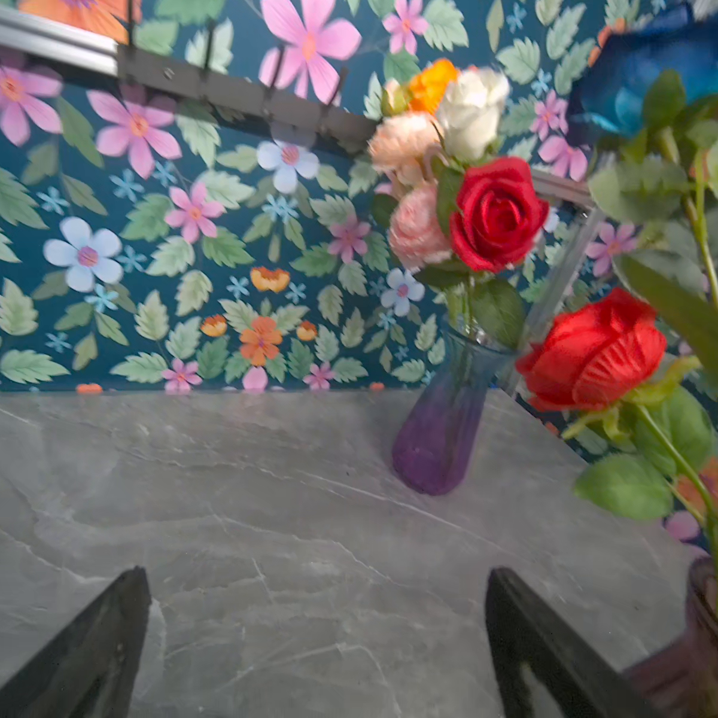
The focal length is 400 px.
To reach the orange-red rose at (601, 350), the hand has to go right.
The gap between the jaw tips and the thin green flower stem at (688, 472) is about 23.7 centimeters.
From where the picture was taken, the orange-red rose at (601, 350) is about 20.6 centimeters away.
